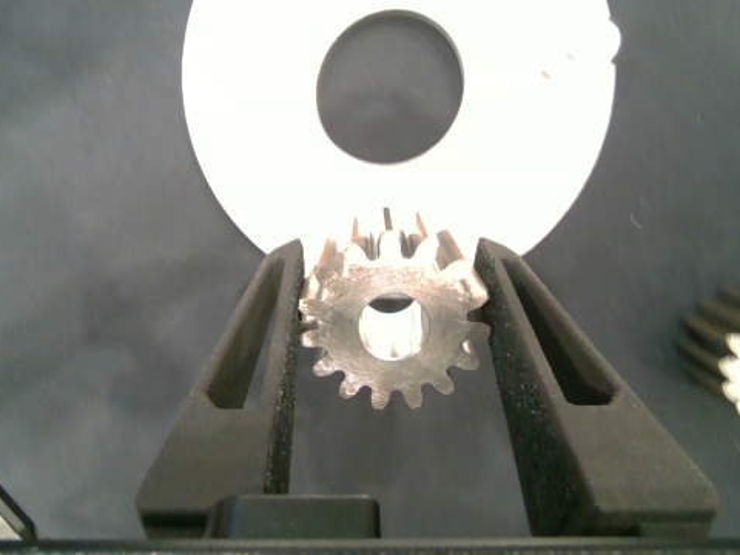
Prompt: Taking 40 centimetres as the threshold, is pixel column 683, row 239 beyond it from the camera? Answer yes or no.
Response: No

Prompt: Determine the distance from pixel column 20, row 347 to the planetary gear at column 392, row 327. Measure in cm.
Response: 17.3 centimetres

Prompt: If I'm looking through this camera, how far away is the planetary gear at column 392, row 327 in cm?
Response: 11.3 centimetres

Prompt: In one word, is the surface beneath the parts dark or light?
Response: Dark

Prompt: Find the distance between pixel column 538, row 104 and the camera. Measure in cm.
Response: 16.2 centimetres

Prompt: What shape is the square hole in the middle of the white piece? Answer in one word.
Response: Round

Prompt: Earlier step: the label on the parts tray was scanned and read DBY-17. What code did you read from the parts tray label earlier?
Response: The parts tray label read DBY-17.

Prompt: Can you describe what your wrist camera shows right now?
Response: A small silver gear with a hole through its middle is held between my two black gripper fingers. Behind it, a flat white disc with a round central hole lies on a dark grey surface. Part of another toothed metal piece is visible at the right edge.

